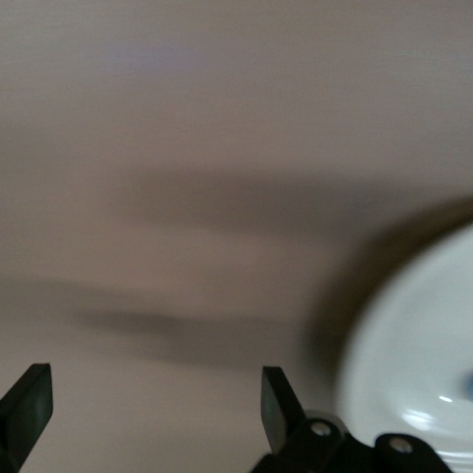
How big is the sideways gap from the hand to the beige plate located at [419, 365], and which way? A rough figure will do.
right by 15 centimeters
The beige plate located at [419, 365]: how far in front of the fingers, along the direction the hand points? A rough figure will do.
6 centimeters
